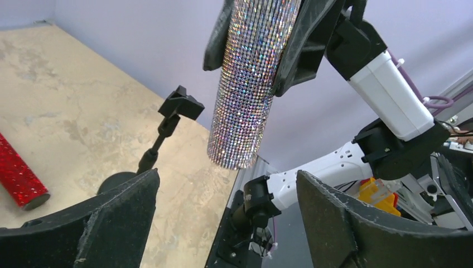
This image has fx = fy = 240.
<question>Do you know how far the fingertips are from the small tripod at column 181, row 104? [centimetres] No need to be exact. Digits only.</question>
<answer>21</answer>
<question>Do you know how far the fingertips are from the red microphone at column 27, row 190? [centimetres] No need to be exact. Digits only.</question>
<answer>39</answer>
